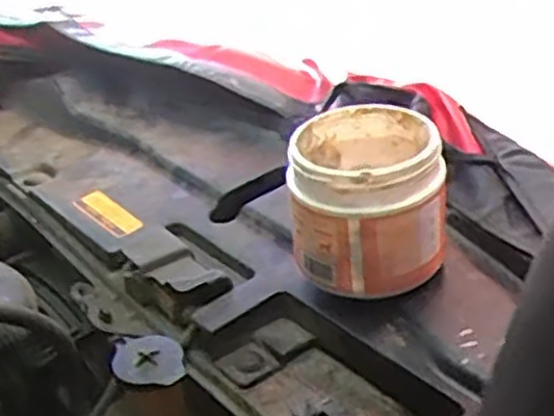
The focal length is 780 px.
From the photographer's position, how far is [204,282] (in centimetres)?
52.1

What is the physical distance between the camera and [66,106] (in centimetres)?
76.2

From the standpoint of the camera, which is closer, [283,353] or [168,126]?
[283,353]

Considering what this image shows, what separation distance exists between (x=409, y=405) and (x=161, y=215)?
0.866ft

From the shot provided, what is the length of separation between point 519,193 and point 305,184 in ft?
0.522

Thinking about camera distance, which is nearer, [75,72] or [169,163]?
[169,163]

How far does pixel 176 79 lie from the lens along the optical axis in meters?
0.747

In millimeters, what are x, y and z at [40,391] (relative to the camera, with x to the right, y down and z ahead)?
(-215, 167, 714)

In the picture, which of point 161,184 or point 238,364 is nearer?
point 238,364

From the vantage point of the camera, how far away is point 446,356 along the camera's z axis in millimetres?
448

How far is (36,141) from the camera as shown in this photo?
0.744m

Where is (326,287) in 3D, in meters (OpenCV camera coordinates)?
(0.031, 0.050, 0.492)

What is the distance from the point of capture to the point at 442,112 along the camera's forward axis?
2.084ft

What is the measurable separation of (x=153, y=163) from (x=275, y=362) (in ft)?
0.819

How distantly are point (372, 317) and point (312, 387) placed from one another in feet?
0.187

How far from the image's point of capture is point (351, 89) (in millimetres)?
641

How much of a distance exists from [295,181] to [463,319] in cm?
13.1

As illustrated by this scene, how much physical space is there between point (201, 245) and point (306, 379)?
143mm

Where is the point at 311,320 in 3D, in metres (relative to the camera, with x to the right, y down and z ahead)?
(0.022, 0.073, 0.509)

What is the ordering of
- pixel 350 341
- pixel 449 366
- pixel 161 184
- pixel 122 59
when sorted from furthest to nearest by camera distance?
pixel 122 59 → pixel 161 184 → pixel 350 341 → pixel 449 366

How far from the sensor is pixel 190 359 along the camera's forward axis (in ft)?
1.673

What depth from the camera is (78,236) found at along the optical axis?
2.021ft

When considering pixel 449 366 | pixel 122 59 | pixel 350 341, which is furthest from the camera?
pixel 122 59
